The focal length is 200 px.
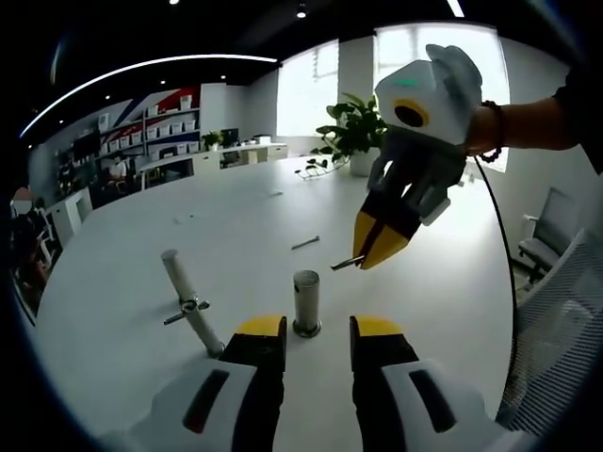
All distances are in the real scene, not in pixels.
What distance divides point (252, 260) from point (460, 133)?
275 mm

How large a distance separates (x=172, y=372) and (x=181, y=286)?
0.301 feet

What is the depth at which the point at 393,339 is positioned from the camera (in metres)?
0.07

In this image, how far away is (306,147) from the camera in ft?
11.89

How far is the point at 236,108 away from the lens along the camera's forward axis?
458.7cm

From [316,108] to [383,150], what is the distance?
3.67m

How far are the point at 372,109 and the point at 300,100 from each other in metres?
3.43

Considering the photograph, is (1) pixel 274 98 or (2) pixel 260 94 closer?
(1) pixel 274 98

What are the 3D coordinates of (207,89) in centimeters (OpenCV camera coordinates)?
(-281.9, -372.1, 379.2)

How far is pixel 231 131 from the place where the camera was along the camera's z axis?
127.49 inches

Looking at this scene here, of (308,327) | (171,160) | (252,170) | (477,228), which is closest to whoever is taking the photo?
(308,327)

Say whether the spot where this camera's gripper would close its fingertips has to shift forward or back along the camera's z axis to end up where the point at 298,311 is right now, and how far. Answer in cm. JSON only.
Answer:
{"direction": "forward", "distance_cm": 4.1}

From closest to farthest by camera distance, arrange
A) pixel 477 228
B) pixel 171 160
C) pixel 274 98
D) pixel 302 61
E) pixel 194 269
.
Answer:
pixel 194 269, pixel 477 228, pixel 171 160, pixel 302 61, pixel 274 98

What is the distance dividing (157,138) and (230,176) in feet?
15.21

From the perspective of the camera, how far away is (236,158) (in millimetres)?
4103

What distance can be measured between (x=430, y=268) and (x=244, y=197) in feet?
1.52

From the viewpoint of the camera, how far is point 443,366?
0.389 ft

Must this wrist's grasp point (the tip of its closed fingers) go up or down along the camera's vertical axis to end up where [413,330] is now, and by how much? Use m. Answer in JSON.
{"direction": "down", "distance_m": 0.042}

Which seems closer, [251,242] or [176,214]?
[251,242]

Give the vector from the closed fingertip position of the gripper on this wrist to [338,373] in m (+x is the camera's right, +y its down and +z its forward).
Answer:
(0.017, 0.057, 0.014)

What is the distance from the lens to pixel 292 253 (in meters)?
0.28

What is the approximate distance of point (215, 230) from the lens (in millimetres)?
344

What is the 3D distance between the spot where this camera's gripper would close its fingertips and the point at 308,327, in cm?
5.5

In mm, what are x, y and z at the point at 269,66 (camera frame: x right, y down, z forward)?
(-1067, -3992, 3590)

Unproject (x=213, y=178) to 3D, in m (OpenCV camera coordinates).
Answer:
(-0.427, -0.218, 0.758)

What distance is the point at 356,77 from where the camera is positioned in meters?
2.21

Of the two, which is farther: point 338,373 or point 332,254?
point 332,254
